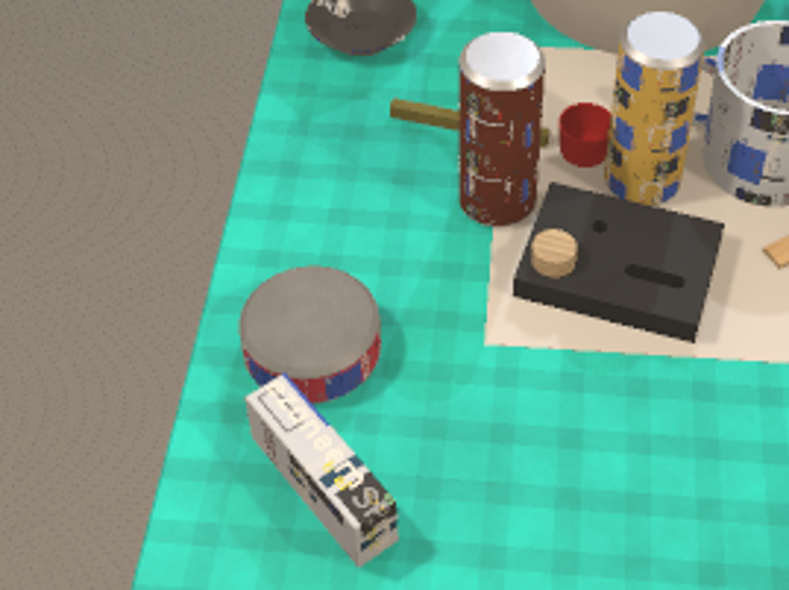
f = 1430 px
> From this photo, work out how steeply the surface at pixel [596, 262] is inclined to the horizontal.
0 deg.
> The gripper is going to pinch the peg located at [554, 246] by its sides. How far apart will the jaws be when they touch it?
0.028 metres.
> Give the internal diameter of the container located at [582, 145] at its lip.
0.037 metres.
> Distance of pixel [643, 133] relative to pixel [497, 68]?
0.114 metres.
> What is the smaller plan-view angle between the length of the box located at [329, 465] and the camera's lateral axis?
53 deg.
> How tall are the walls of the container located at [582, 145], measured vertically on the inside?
0.025 metres.
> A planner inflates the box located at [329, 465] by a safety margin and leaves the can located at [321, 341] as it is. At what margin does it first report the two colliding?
0.006 metres.
